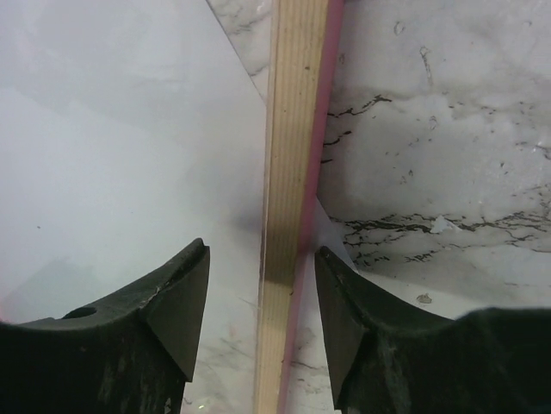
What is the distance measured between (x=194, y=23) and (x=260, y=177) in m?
0.062

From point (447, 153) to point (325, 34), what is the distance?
0.056m

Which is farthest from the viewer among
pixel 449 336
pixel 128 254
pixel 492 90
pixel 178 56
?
pixel 128 254

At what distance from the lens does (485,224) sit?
119mm

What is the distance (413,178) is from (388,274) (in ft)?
0.151

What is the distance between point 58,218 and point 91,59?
0.118 metres

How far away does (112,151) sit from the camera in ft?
0.552

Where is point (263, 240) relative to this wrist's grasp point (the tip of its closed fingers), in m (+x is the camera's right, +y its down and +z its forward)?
(-0.001, -0.005, 0.006)

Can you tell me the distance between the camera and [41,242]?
0.788 ft

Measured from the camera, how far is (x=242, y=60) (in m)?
0.121

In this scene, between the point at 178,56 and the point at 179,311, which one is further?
the point at 178,56

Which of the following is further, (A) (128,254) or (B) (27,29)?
(A) (128,254)

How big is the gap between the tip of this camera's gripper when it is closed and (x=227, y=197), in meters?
0.031

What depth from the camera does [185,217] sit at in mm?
173

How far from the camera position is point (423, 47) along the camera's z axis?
0.100m

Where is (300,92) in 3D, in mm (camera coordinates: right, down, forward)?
(7, -37, 107)

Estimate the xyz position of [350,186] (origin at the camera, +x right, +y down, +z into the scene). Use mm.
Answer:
(28, -9, 131)

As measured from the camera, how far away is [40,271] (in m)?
0.264

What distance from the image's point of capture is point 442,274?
135mm

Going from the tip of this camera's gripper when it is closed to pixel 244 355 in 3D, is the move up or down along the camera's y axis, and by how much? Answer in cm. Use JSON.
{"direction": "down", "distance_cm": 7.4}

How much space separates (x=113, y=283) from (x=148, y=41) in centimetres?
16.6

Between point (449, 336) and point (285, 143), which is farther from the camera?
point (285, 143)

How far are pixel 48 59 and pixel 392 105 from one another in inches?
6.06

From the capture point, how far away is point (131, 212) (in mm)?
187

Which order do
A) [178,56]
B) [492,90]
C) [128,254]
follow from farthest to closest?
[128,254]
[178,56]
[492,90]

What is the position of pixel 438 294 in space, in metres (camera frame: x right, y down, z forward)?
(0.067, 0.036, 0.140)

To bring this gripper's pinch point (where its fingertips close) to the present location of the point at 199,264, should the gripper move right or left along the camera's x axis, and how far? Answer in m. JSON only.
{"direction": "left", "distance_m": 0.026}
